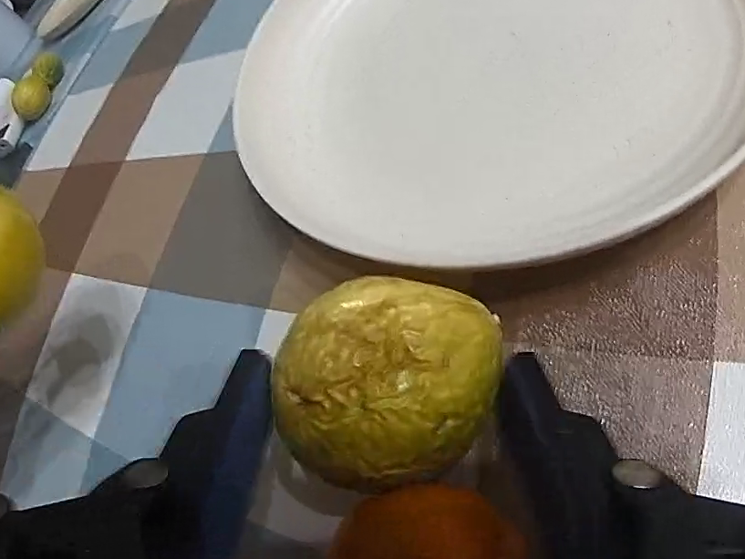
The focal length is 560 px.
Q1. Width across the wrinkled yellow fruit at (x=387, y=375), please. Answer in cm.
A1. About 5 cm.

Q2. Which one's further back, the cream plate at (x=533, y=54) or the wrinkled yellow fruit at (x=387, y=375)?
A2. The cream plate.

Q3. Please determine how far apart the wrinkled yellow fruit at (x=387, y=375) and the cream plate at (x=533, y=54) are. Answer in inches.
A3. About 5 in.

